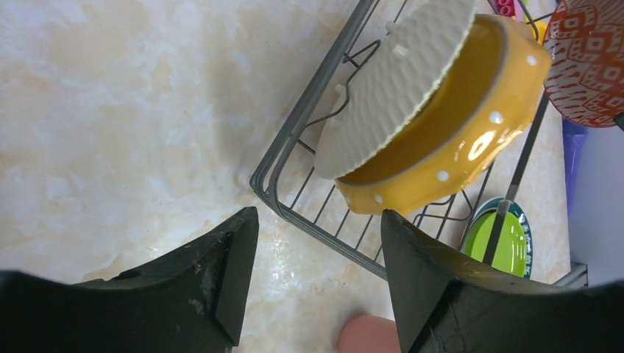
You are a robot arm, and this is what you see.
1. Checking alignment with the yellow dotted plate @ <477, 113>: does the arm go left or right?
My answer: right.
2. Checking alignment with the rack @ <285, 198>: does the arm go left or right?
My answer: left.
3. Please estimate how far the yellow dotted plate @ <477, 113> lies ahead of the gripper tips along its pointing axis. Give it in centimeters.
About 6.7 centimeters.
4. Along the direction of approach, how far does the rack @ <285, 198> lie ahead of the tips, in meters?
0.109 meters or so.
